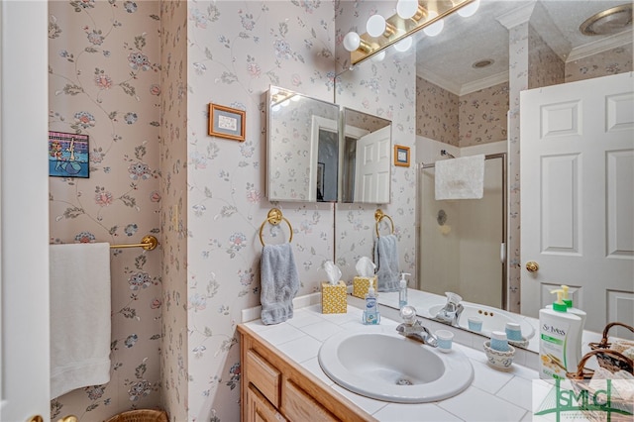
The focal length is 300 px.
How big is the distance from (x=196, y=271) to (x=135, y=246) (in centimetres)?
45

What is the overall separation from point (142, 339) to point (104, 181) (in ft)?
2.51

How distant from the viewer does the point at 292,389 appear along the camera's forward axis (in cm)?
91

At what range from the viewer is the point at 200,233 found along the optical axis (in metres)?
1.14

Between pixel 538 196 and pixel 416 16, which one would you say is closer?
pixel 538 196

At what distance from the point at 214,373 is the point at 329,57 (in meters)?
1.58

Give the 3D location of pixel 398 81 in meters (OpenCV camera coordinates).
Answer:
(0.38, -0.60, 1.38)

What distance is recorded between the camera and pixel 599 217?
2.57 feet

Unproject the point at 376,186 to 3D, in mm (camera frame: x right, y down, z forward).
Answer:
(296, -120, 1470)

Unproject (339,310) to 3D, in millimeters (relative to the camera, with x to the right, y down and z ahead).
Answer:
(102, 455, 1359)

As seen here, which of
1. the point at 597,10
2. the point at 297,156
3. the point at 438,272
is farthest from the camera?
the point at 297,156

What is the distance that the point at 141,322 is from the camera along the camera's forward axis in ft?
4.69

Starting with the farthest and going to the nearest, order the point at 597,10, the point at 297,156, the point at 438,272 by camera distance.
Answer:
the point at 297,156 > the point at 438,272 > the point at 597,10

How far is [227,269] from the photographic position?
1209mm

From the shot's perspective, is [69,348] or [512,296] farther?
[69,348]

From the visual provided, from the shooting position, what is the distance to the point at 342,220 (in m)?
1.56

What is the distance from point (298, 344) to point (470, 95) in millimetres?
1074

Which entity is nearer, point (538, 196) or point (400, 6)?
point (538, 196)

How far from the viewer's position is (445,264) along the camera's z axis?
3.80 feet

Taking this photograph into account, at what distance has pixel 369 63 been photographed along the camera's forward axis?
58.2 inches

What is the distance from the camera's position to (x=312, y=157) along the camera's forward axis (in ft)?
4.80

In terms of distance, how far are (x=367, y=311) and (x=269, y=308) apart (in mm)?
405

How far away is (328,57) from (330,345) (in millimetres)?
1385
